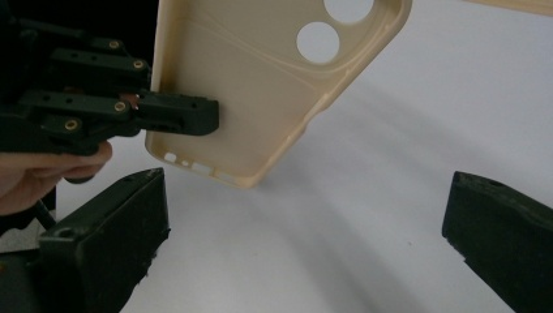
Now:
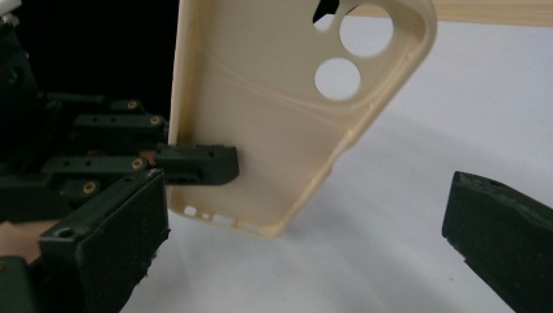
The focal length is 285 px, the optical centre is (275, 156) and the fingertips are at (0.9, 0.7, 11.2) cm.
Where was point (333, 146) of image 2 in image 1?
[309, 107]
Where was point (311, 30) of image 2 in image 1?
out of view
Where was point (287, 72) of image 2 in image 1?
[268, 28]
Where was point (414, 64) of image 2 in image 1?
[389, 36]
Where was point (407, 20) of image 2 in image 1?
out of view
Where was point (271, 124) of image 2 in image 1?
[250, 80]
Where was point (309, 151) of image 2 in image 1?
[286, 111]
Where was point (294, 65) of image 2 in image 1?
[275, 22]
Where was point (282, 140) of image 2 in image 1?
[259, 96]
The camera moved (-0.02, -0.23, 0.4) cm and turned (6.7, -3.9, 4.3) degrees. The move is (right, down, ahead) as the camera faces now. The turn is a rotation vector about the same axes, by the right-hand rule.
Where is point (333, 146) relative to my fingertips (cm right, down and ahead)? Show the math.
Match in image 1: (309, 107)
Lens distortion: small
With the camera's turn undone = (309, 107) rotated by (-6.7, 3.9, -4.3) degrees = (326, 137)
Parallax in y = 137 - 146 = -9 px, too small to triangulate
Depth ≈ 13.5 cm
Right of the camera = (x - centre x) * depth / focal length = (333 - 275) * 13.5 / 285 = 2.7 cm
Down from the camera = (y - centre y) * depth / focal length = (146 - 156) * 13.5 / 285 = -0.5 cm
Offset = (right, down, depth) - fingertips = (2.7, -0.5, 13.5) - (0.9, 0.7, 11.2) = (1.8, -1.2, 2.3) cm
Between the fingers? no
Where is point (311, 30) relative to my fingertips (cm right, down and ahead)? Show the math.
Match in image 1: out of view, so can't triangulate
Depth ≈ 10.5 cm
Right of the camera = (x - centre x) * depth / focal length = (311 - 275) * 10.5 / 285 = 1.3 cm
Down from the camera = (y - centre y) * depth / focal length = (30 - 156) * 10.5 / 285 = -4.6 cm
Offset = (right, down, depth) - fingertips = (1.3, -4.6, 10.5) - (0.9, 0.7, 11.2) = (0.4, -5.3, -0.7) cm
Between the fingers? no
